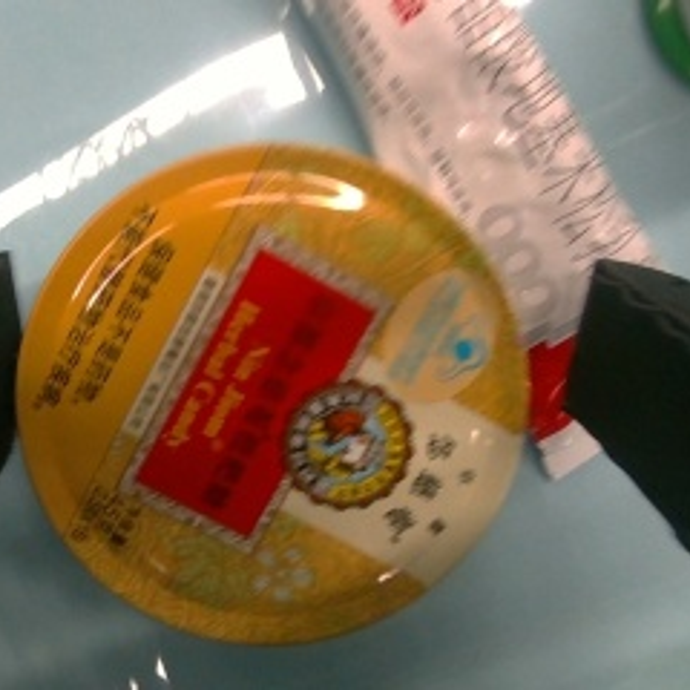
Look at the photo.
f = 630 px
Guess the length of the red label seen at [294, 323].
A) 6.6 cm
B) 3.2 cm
B
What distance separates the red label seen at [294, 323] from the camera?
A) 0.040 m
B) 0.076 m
B
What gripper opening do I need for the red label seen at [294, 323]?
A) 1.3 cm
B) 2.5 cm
A
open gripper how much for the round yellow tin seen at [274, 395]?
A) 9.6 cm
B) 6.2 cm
B
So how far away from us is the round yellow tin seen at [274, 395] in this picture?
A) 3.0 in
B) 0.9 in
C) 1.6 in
A
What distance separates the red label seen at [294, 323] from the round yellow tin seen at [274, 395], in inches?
0.4 in
